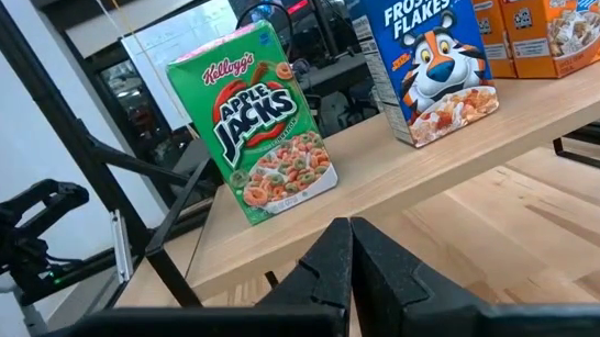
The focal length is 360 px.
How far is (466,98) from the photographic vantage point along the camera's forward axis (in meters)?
0.251

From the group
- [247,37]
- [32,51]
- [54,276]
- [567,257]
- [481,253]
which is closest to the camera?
[247,37]

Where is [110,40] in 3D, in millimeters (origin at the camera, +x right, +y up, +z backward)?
(-1736, 1179, -3346)

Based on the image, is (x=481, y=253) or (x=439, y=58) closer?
(x=439, y=58)

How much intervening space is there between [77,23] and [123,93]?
700 millimetres

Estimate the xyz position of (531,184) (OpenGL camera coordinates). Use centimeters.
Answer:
(27.3, -1.9, -40.5)

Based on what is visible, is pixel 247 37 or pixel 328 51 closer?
pixel 247 37

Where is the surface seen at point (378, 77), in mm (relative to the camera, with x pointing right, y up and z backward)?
(60, 69, -270)

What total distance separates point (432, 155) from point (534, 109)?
7.7 cm

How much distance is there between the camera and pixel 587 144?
431 mm

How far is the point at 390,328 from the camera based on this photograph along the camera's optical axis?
0.065 m

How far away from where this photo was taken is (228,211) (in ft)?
1.011

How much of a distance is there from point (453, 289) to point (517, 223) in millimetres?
359

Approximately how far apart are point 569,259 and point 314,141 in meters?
0.244

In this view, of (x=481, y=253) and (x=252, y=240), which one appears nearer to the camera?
(x=252, y=240)

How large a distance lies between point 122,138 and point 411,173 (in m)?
3.787

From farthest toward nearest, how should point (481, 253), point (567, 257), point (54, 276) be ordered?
point (54, 276) → point (481, 253) → point (567, 257)

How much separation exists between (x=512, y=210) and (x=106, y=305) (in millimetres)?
626

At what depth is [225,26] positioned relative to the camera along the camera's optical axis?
328.0 cm

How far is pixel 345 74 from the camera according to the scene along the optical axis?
1.108m

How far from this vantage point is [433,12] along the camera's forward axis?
0.234 metres

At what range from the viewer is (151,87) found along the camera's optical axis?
334.4 centimetres

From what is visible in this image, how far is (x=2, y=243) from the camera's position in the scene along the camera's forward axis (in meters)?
0.712
